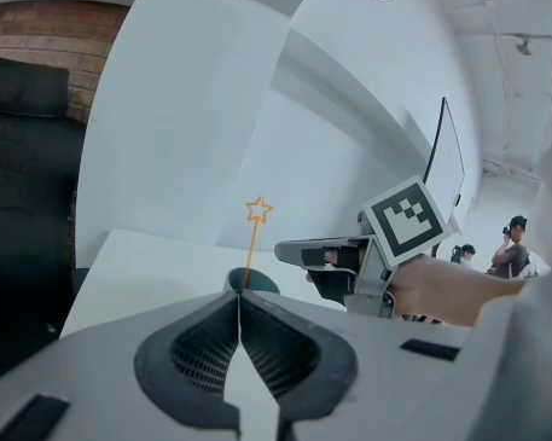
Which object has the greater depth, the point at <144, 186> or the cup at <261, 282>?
point at <144, 186>

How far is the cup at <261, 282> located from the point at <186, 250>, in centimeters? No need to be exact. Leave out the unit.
27

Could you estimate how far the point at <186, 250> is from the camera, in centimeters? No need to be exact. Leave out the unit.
44

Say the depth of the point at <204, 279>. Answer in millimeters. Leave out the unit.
377

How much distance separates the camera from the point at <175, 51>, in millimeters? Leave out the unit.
276

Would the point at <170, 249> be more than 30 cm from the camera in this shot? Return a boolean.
True

